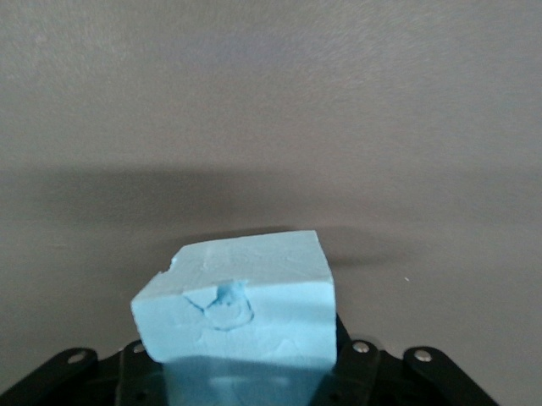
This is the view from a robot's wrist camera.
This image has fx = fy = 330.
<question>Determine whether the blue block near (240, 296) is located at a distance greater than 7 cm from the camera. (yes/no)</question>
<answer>Yes.</answer>
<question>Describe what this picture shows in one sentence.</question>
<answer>A pale blue block with a damaged face sits between the black fingers of a gripper, in front of a plain grey surface.</answer>
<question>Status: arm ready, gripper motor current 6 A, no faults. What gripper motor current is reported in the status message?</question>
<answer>6 A</answer>
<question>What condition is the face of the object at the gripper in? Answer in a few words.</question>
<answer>Dented and cracked</answer>
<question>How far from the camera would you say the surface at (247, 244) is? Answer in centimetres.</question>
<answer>14 cm.</answer>
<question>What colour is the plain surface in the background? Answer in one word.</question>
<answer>Grey</answer>
